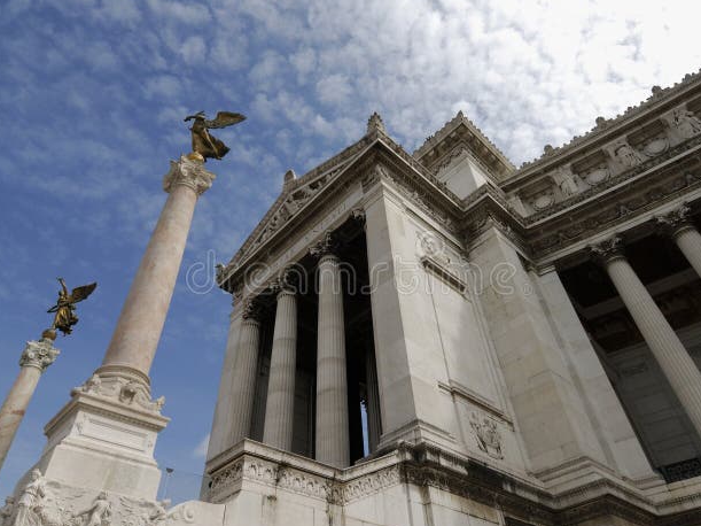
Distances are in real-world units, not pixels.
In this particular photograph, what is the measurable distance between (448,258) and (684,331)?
1395cm

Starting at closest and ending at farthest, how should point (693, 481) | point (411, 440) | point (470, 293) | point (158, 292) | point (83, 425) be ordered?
point (83, 425), point (158, 292), point (411, 440), point (693, 481), point (470, 293)

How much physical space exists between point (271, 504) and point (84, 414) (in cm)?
352

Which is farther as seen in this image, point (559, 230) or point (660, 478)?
point (559, 230)

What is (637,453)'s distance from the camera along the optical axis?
1659 cm

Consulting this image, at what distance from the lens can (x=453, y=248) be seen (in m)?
21.6

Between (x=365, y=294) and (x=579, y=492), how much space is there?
13136mm

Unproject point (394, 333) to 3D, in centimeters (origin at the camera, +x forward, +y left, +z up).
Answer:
(1531, -129, -209)

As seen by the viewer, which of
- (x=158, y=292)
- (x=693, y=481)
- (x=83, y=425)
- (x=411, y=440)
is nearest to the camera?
(x=83, y=425)

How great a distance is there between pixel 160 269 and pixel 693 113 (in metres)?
25.4

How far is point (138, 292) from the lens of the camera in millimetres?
10316

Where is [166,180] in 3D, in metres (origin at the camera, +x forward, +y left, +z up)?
(13.03, 4.59, 2.05)

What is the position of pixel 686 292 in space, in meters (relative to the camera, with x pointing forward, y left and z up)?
(25.54, -16.76, -1.46)

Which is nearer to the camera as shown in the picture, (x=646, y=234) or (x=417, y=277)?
(x=417, y=277)

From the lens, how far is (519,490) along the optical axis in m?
13.2

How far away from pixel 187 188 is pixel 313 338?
15.1 meters

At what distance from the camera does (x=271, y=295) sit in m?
24.6

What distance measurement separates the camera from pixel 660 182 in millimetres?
21525

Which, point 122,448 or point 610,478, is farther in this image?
point 610,478

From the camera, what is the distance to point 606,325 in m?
26.9

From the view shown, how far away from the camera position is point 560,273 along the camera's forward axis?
2508cm

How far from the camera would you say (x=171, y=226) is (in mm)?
11701

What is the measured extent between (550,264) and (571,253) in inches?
41.9
